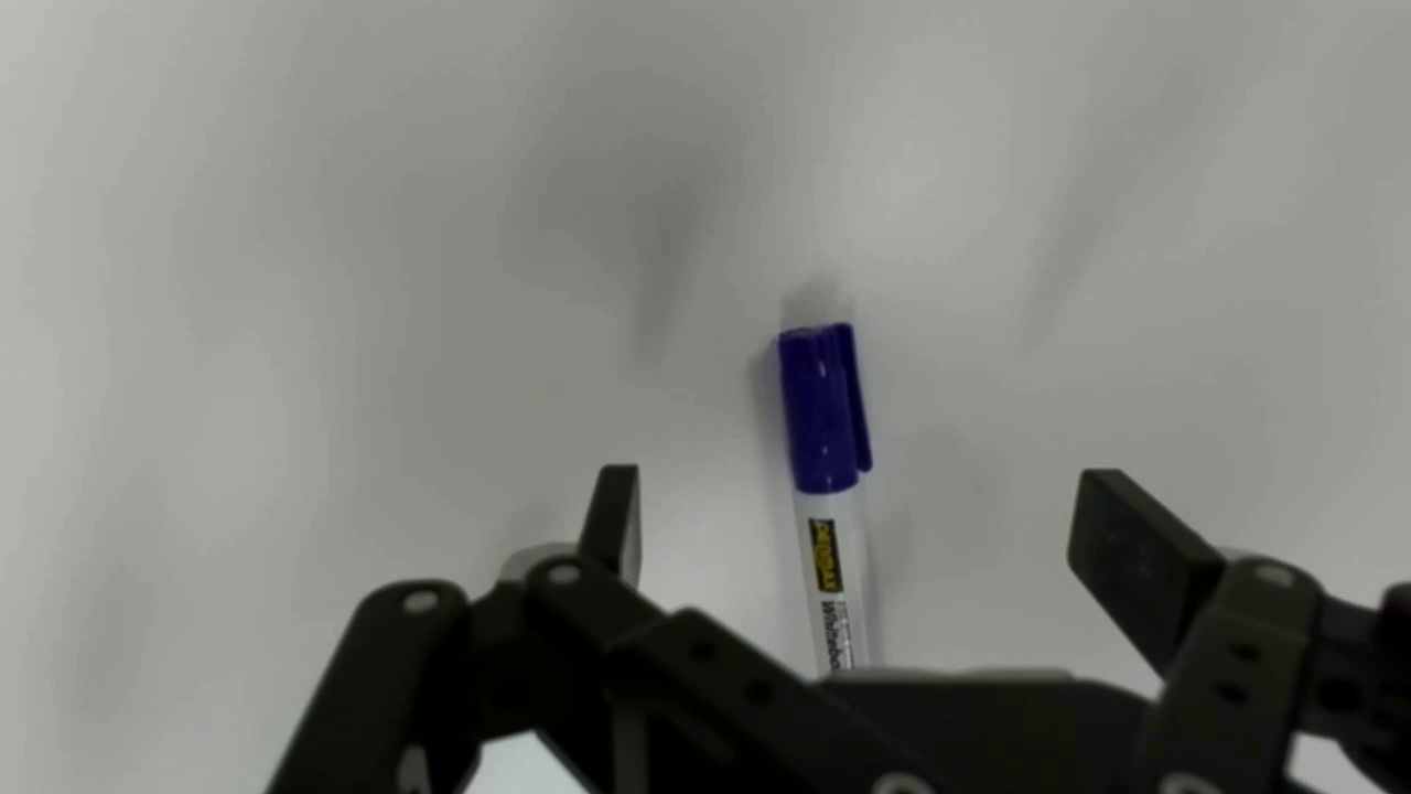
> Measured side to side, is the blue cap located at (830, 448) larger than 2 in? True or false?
false
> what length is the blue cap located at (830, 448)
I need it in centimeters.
4.0 cm
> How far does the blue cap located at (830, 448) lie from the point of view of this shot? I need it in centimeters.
19.3 cm
